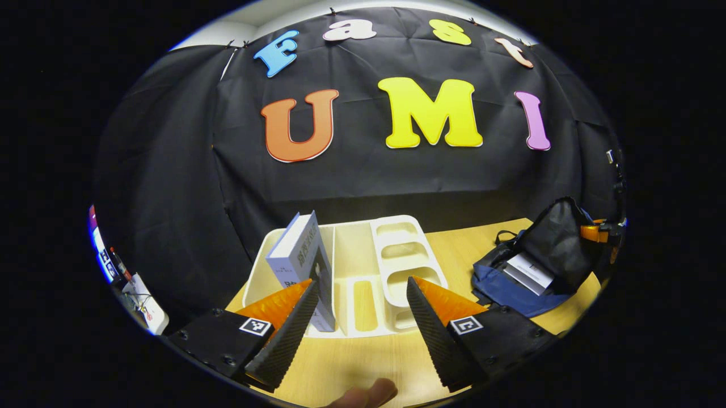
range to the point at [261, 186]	61.8 cm
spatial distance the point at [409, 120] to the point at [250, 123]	60.2 cm
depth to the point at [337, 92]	50.0 cm
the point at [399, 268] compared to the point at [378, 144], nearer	The point at [399, 268]
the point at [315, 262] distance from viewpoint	28.4 cm
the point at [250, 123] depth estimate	53.9 cm
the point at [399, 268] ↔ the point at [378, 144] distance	44.4 cm
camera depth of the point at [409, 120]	51.0 cm
